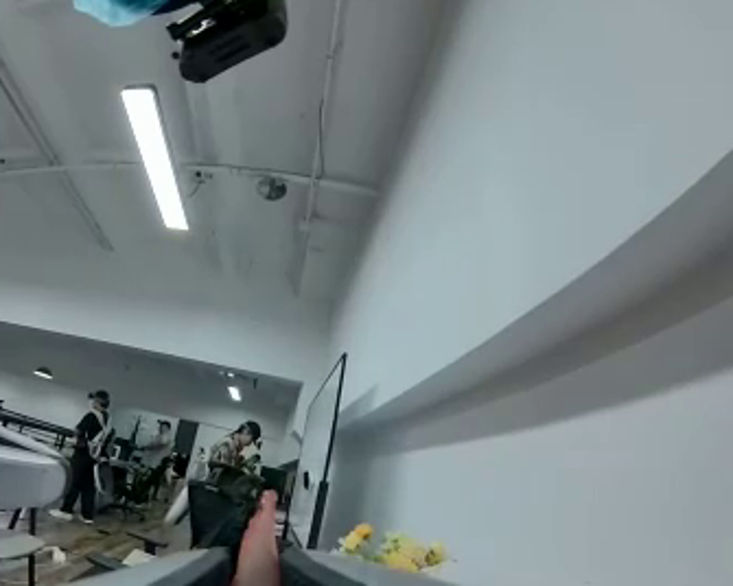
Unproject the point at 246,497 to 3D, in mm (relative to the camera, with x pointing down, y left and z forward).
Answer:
(866, 476, 1159)

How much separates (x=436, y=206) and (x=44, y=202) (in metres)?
4.050

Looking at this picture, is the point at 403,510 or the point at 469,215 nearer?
the point at 469,215

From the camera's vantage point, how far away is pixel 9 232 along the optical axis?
294.6cm

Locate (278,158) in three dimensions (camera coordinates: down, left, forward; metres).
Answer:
(-1.017, 0.590, 2.444)

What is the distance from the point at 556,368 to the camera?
722mm

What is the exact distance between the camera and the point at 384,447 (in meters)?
1.538

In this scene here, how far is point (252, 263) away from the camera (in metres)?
3.419

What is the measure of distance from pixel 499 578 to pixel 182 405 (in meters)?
4.399

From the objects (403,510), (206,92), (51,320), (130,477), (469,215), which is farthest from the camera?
(130,477)

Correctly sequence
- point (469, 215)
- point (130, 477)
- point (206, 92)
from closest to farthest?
1. point (469, 215)
2. point (206, 92)
3. point (130, 477)

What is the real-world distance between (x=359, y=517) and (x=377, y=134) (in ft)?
7.175

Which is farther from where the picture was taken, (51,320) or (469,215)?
(51,320)

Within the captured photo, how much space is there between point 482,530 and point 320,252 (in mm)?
2602

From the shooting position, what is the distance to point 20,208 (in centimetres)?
267.4

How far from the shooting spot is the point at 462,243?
3.288ft

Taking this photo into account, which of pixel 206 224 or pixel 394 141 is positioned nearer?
pixel 394 141

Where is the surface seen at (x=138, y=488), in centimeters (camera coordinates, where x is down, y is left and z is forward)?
(248.4, 287.7, 306.4)

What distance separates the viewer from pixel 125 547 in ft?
6.331

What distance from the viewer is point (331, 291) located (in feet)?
11.677

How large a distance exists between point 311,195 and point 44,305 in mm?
3407

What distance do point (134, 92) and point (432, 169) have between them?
61.15 inches

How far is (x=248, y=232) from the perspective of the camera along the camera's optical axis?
3.026 metres
